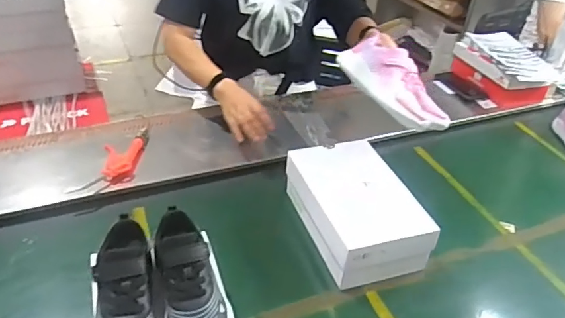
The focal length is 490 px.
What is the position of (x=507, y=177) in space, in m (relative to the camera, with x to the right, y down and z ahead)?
(0.785, 0.063, 1.719)

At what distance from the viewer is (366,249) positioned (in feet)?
2.770

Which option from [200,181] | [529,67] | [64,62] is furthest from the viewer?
[64,62]

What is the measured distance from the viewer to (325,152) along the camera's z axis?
1033mm

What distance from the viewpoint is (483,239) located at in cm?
107.5

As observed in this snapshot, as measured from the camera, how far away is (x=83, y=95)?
5.353 ft

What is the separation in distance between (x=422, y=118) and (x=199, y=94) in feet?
2.718

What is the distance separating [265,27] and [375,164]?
0.483 m

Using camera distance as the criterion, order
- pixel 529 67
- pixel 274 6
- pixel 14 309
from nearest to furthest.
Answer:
pixel 14 309, pixel 274 6, pixel 529 67

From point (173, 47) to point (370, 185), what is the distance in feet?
2.042

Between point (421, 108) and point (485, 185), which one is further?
point (485, 185)

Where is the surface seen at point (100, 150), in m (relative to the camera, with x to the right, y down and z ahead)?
(-0.441, -0.022, 1.192)

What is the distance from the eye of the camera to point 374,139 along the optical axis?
4.191 feet

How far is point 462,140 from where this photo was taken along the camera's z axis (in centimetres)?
189.7

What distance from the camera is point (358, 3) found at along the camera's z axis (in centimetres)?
133.8

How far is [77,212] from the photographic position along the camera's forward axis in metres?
1.010

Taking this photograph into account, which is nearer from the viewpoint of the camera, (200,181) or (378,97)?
(378,97)

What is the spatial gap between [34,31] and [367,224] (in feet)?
4.033

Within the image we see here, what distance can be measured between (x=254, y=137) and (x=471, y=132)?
1.093 metres

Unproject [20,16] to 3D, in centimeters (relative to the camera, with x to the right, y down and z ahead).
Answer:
(-78.6, -42.7, 147.9)

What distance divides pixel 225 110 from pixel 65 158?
0.399 metres

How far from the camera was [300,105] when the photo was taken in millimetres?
1363
